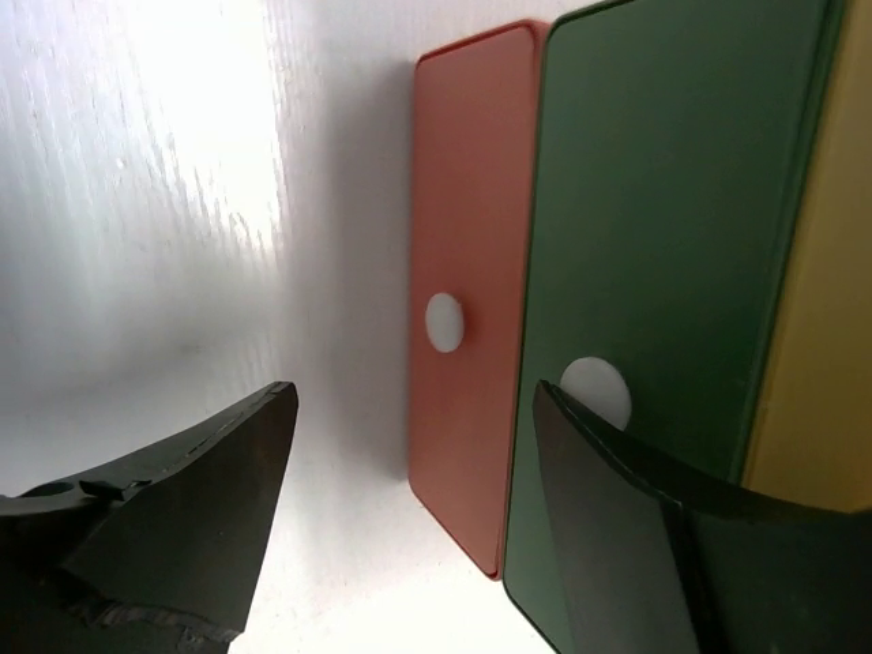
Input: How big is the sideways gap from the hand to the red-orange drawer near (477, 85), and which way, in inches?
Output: That's 0.7in right.
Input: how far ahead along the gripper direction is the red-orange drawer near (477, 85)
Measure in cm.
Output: Looks like 8.7cm.
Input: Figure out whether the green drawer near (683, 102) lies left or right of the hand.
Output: Looks like right.
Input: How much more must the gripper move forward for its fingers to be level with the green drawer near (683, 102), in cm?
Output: 2.4cm more.
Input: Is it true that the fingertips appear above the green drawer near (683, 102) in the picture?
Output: No.
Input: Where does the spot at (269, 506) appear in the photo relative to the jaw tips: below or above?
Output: In the photo, the spot at (269, 506) is below the jaw tips.
